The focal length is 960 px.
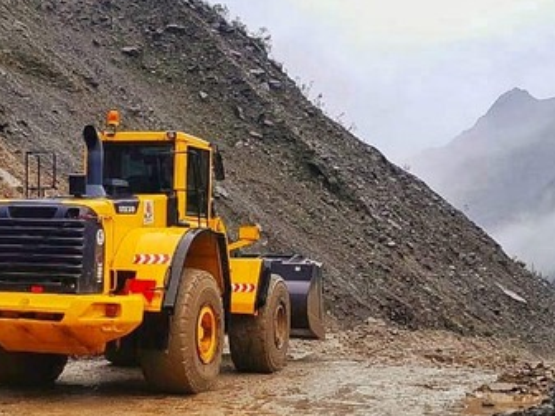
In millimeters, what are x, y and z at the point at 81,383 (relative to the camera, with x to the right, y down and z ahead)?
(-1960, 1758, 9429)

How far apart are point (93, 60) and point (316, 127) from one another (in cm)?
513

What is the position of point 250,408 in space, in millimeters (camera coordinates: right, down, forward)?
(-233, 1705, 8064)

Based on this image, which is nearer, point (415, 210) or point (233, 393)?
point (233, 393)

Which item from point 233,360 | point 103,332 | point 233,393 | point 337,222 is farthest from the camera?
point 337,222

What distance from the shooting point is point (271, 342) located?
10.7m

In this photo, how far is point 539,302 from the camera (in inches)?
818

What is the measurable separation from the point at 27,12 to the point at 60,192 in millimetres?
6556

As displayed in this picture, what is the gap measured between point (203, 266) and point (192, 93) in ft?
38.3

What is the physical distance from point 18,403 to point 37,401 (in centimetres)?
20

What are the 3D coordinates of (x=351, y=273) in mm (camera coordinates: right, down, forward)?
(1336, 1203, 17674)

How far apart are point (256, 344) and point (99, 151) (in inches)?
118

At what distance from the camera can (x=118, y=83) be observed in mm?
19632

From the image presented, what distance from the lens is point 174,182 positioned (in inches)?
370

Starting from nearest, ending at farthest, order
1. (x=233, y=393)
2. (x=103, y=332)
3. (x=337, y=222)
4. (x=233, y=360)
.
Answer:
(x=103, y=332), (x=233, y=393), (x=233, y=360), (x=337, y=222)

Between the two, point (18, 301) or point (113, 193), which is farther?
point (113, 193)

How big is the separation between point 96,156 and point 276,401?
2.74 meters

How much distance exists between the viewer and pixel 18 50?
18129 mm

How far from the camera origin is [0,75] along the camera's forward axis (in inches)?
657

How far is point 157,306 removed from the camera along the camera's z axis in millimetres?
8063

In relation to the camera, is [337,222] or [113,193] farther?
[337,222]

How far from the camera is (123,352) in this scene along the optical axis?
9.26 m

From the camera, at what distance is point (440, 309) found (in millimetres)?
18015
